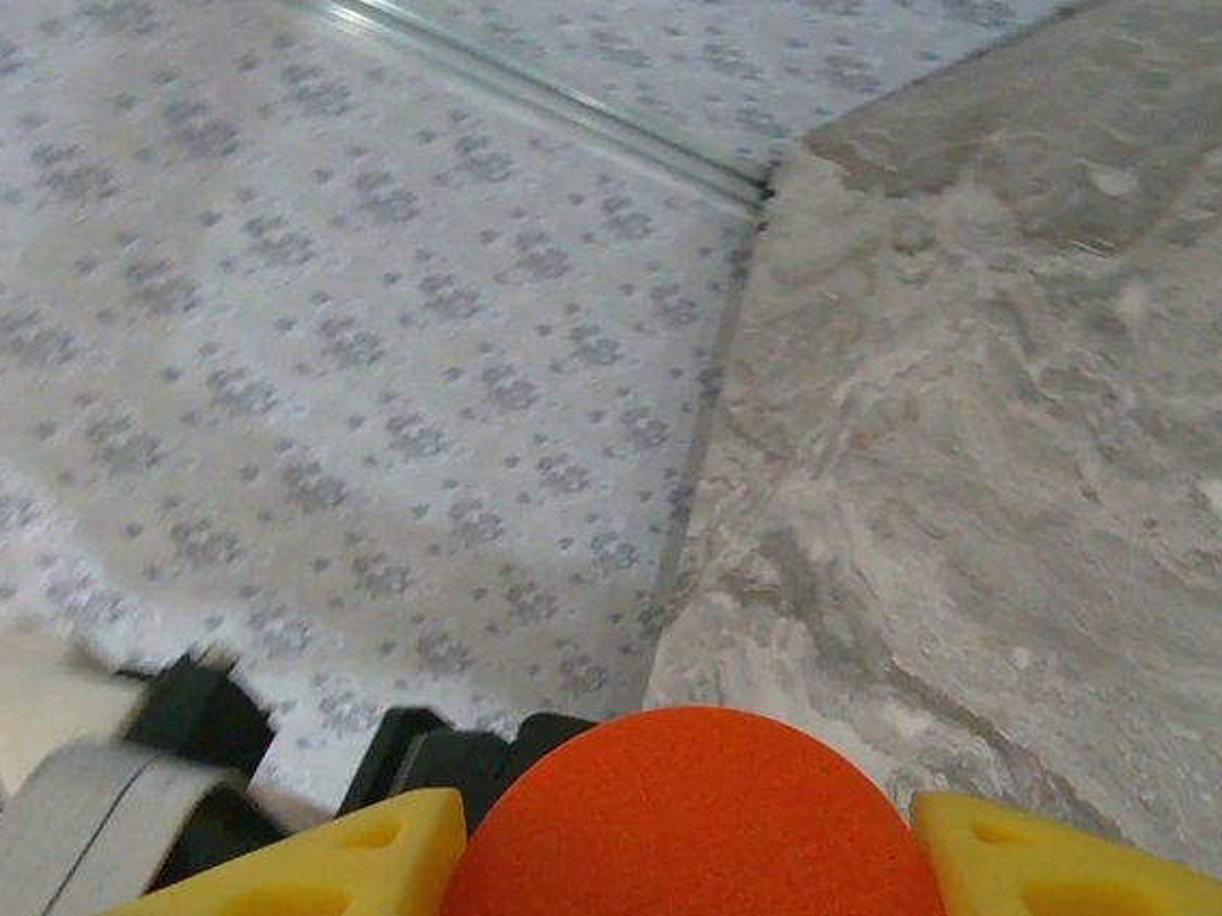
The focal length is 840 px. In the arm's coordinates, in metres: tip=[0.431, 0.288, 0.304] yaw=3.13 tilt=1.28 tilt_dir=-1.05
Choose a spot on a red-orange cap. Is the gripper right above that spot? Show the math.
Red-orange cap: pixel (686, 886)
Where the gripper would land: (687, 836)
Error right in the picture ≈ 0.011 m
Error up in the picture ≈ -0.007 m
Picture right, in the arm's axes = (cos(yaw), sin(yaw)) = (cos(3.13), sin(3.13)) = (-1.000, 0.012)
Picture up, in the arm's axes = (-sin(yaw), cos(yaw)) = (-0.012, -1.000)
Move = error right * picture right + error up * picture up = 0.011 * (-1.000, 0.012) + (-0.007) * (-0.012, -1.000) = (-0.011, 0.007) m
Target = tip + move = (0.431, 0.288) + (-0.011, 0.007) = (0.420, 0.295) m
Distance to move = sqrt((-0.011)^2 + 0.007^2) = 0.013 m
Lined up (within 0.02 m)? 0.013 < 0.02, so yes
